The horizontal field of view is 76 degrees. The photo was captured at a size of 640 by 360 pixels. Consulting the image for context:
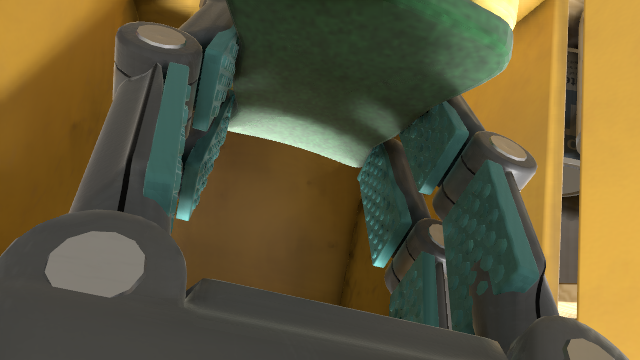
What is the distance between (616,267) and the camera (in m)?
0.234

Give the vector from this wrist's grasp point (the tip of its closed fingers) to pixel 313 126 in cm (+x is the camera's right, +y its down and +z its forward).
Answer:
(0.0, -0.1, 1.5)

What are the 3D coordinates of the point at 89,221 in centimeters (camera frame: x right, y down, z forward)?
(-2.3, 0.4, 4.1)

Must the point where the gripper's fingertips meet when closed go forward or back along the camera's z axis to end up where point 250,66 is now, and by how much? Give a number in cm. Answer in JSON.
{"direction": "back", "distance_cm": 2.0}

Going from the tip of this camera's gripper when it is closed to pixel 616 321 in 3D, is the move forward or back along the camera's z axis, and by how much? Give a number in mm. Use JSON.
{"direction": "forward", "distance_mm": 97}

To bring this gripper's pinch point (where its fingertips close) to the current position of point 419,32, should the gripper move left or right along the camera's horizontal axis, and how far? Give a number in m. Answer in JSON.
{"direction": "right", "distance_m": 0.023}

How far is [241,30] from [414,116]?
52 millimetres

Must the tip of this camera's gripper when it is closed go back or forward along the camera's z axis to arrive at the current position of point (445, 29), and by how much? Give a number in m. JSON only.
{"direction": "back", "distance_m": 0.046}

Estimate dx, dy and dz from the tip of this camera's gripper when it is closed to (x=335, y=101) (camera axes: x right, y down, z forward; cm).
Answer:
(0.7, -0.6, -0.7)

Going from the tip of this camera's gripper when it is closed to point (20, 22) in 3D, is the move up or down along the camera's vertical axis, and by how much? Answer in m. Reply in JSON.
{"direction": "up", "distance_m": 0.088}

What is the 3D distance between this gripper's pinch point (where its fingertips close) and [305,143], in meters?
0.033

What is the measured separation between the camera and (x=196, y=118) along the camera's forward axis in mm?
94

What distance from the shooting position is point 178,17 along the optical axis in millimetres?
477

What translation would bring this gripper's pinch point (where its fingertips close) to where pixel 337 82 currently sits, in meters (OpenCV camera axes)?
(0.007, -0.009, -0.018)

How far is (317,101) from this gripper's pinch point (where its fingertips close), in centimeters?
0.8

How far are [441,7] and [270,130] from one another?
87 millimetres

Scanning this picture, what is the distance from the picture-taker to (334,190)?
2.232 ft

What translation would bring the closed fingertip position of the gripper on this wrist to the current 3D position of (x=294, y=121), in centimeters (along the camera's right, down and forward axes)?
(-0.7, -0.3, 1.4)

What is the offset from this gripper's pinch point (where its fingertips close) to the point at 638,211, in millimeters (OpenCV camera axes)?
(184, 35, 106)
